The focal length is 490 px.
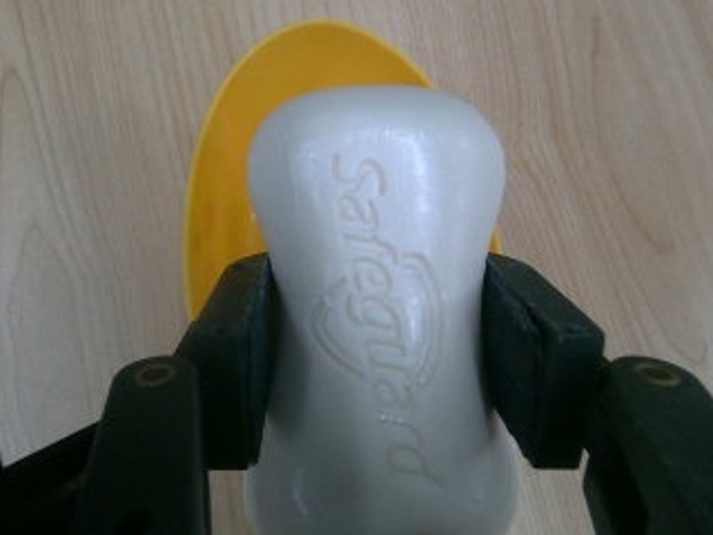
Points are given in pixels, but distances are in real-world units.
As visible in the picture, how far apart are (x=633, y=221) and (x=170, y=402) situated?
183mm

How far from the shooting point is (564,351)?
0.071m

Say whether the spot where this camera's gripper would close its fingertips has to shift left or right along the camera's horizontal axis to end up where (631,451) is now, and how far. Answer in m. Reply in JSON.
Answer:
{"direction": "right", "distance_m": 0.030}

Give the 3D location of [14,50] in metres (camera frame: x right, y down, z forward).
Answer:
(-0.126, -0.080, 0.171)

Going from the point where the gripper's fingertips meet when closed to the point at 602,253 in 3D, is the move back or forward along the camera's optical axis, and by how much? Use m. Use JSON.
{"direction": "forward", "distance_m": 0.070}

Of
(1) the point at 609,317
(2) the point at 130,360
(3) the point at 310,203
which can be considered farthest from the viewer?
(1) the point at 609,317

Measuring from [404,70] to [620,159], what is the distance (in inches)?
3.54

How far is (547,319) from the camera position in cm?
7.4

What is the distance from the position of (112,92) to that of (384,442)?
0.529 feet

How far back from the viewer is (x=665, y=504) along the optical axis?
53 mm

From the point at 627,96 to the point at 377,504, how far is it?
0.616 feet

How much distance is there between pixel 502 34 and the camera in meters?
0.193

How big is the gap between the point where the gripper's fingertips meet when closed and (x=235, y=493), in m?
0.089

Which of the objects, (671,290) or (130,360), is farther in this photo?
(671,290)

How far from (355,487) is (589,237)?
143 mm

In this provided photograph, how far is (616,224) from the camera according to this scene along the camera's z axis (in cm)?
18.5

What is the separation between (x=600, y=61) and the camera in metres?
0.196

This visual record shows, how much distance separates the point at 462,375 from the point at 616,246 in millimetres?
128

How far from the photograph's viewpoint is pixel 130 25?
178 millimetres

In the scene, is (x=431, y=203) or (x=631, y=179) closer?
(x=431, y=203)

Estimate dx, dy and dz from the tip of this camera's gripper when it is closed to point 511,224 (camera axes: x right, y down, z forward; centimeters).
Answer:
(5.3, -2.2, 6.8)

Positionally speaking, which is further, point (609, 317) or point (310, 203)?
point (609, 317)

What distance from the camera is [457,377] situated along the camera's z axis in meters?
0.085

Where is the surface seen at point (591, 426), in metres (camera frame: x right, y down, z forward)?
(0.034, 0.023, 0.073)

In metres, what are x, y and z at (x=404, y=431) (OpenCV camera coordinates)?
(0.008, 0.027, 0.081)

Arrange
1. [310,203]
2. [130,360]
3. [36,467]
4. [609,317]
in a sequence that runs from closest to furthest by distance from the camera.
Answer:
[36,467]
[310,203]
[130,360]
[609,317]

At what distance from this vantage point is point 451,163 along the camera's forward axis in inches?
3.35
